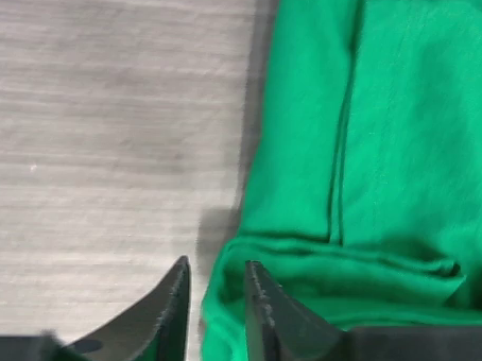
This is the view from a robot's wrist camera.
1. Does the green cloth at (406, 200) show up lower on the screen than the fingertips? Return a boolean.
False
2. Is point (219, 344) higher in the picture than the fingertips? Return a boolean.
False
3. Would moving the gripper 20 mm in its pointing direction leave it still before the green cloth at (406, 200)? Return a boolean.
True
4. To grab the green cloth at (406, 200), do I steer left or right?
Right
